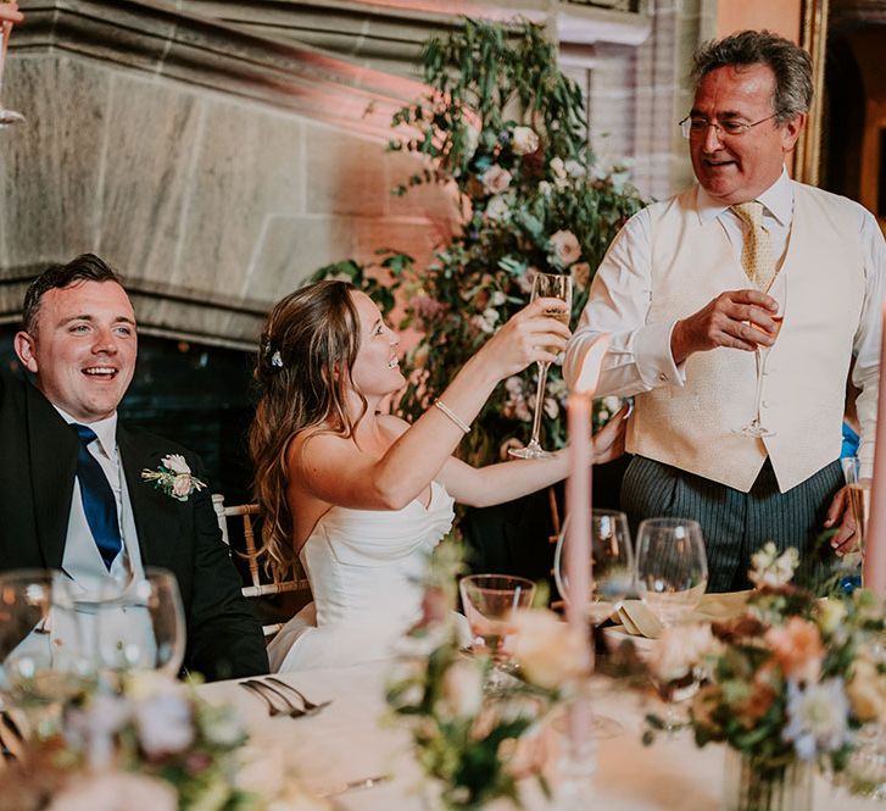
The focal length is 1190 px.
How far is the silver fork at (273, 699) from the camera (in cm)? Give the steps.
Opposite edges: (249, 679), (300, 717)
True size ≈ 7.5 cm
Apparent size = √((300 − 249)² + (717 − 679)²) = 64 px
Distance = focal length × true size / apparent size = 1190 × 7.5 / 64 = 139.5 cm
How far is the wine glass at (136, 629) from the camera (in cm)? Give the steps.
Opposite edges: (146, 570), (146, 670)
True size ≈ 8.7 cm
Apparent size = 670 − 570 = 100 px
Distance = focal length × true size / apparent size = 1190 × 8.7 / 100 = 103.5 cm
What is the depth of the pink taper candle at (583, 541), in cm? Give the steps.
Opposite edges: (588, 350), (572, 748)
True size ≈ 35.7 cm
Apparent size = √((588 − 572)² + (748 − 350)²) = 398 px
Distance = focal length × true size / apparent size = 1190 × 35.7 / 398 = 106.7 cm
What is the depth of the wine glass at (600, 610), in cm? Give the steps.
Opposite edges: (595, 509), (593, 733)
True size ≈ 24.1 cm
Apparent size = √((595 − 593)² + (733 − 509)²) = 224 px
Distance = focal length × true size / apparent size = 1190 × 24.1 / 224 = 128.0 cm
